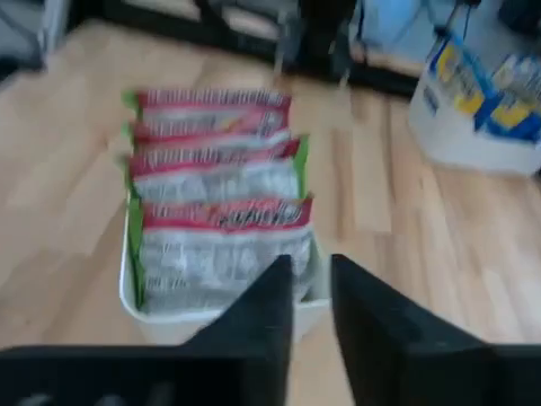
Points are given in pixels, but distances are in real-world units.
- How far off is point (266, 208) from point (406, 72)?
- 0.51 meters
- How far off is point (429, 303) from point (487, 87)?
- 0.27 meters
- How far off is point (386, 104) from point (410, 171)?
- 0.16 meters
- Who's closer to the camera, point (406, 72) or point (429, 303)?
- point (429, 303)
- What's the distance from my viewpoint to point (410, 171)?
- 0.47 meters
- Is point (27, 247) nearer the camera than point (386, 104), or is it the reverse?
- point (27, 247)
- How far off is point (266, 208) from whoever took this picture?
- 0.25 meters
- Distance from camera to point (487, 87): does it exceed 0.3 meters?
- yes
